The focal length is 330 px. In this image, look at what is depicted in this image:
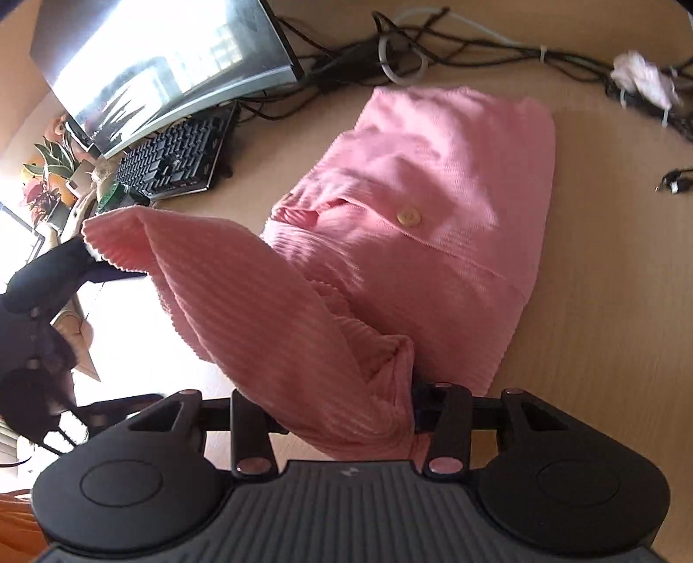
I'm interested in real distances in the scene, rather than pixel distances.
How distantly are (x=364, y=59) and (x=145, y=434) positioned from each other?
415mm

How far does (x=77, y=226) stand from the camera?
1.984 feet

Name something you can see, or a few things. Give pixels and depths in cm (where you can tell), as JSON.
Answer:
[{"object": "white crumpled wad", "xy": [643, 81]}, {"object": "pink cardigan", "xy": [438, 208], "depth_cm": 15.8}]

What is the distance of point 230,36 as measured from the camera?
220 millimetres

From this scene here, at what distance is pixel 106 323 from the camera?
0.382 metres

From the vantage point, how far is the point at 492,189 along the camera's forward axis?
175 mm

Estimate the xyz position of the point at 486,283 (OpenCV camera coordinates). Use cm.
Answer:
(6.6, 0.0, 14.4)

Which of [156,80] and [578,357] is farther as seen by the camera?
[156,80]

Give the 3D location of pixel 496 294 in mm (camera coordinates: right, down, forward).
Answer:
(72, 6, 145)

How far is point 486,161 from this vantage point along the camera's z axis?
0.183 meters

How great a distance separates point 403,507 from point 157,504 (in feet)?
0.145

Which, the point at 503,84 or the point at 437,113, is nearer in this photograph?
the point at 437,113

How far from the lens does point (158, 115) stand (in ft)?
1.212

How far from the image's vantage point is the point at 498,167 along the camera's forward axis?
18.2cm

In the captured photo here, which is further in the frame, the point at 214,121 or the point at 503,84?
the point at 214,121

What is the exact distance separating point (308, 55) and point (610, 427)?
544 mm

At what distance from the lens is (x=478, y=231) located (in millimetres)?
149

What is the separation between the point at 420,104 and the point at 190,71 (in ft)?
0.835
